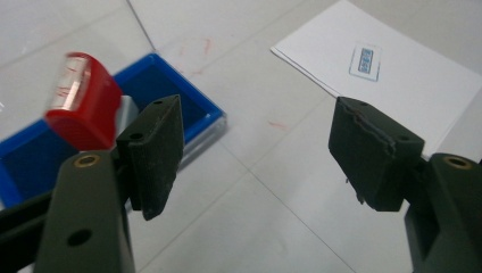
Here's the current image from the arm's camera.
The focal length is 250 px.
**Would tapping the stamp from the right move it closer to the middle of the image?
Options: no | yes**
no

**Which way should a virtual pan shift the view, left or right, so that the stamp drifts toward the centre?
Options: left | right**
left

